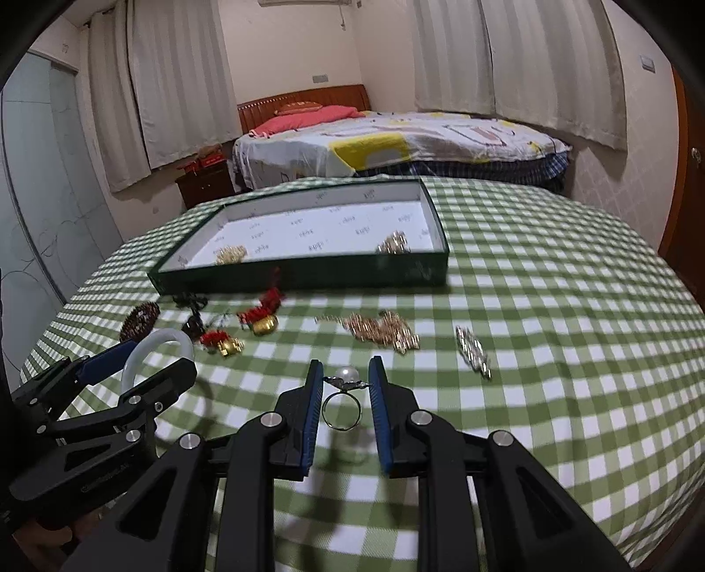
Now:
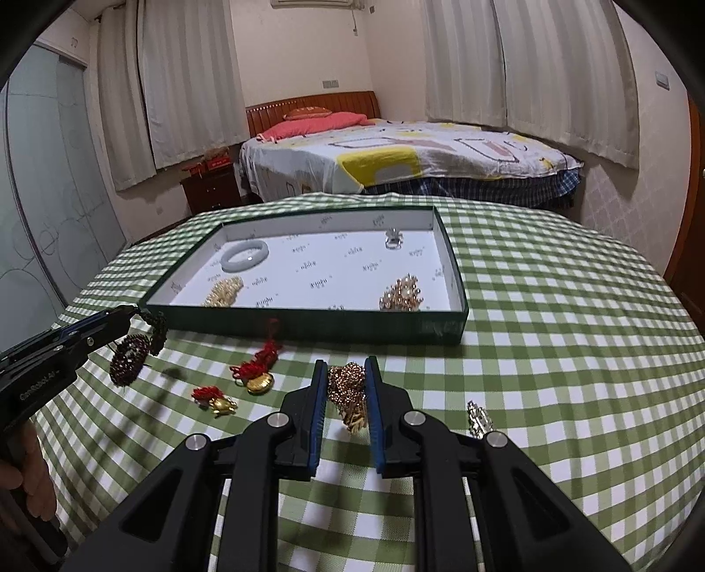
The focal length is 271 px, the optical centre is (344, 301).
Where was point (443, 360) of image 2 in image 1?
[430, 296]
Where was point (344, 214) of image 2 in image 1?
[338, 190]
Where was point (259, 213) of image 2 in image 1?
[258, 194]
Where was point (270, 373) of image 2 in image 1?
[274, 315]
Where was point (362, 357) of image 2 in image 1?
[357, 299]
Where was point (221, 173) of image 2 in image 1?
[215, 170]
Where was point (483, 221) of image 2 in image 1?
[467, 193]
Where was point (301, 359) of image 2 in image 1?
[302, 304]
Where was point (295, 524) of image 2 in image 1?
hidden
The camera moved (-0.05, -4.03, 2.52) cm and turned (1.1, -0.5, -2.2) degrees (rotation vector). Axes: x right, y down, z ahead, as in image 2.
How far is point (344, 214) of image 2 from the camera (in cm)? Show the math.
In image 1: (338, 190)
Lens distortion: too large to triangulate
Estimated depth ≈ 36.1 cm
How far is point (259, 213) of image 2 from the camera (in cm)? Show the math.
In image 1: (258, 194)
Lens distortion: too large to triangulate
Estimated depth ≈ 49.8 cm
